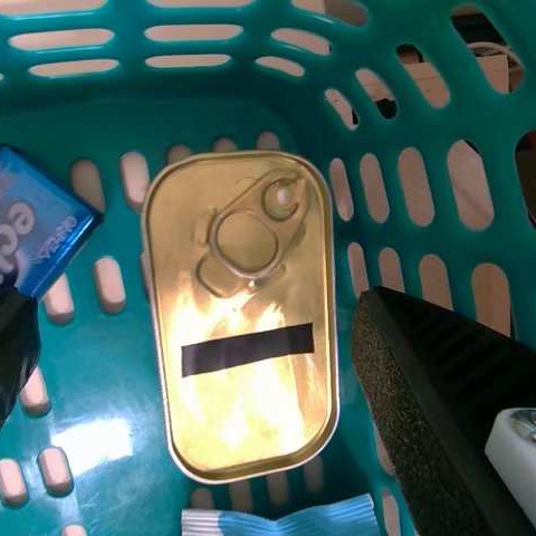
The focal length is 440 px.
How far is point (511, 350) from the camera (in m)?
0.09
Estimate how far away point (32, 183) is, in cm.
13.9
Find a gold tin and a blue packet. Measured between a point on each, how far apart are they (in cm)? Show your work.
Gold tin: pixel (243, 418), depth: about 13.8 cm
Blue packet: pixel (3, 233), depth: about 13.9 cm
Offset in the image plane: about 9.7 cm
Depth offset = 13.9 - 13.8 = 0.1 cm
Distance = sqrt(offset in the image plane^2 + depth offset^2) = sqrt(9.7^2 + 0.1^2) = 9.7 cm
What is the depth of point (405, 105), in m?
0.12
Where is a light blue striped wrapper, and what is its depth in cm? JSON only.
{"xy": [304, 518], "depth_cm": 17.9}
